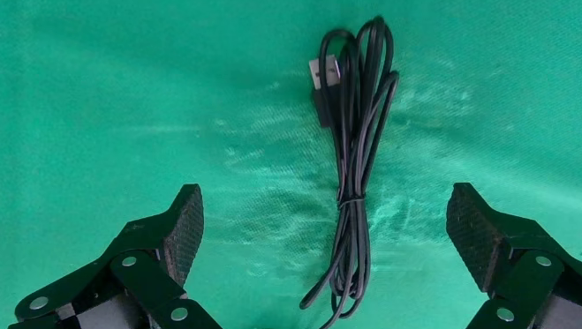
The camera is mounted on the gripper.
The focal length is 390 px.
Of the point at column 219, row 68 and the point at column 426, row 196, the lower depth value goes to the point at column 219, row 68.
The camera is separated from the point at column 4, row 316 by 19 centimeters.
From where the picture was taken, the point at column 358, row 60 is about 16 centimeters away.
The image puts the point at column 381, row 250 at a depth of 19 centimeters.
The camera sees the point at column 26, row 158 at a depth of 17 centimeters.
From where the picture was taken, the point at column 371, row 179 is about 18 centimeters away.
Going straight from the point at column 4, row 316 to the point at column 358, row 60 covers 21 centimeters.
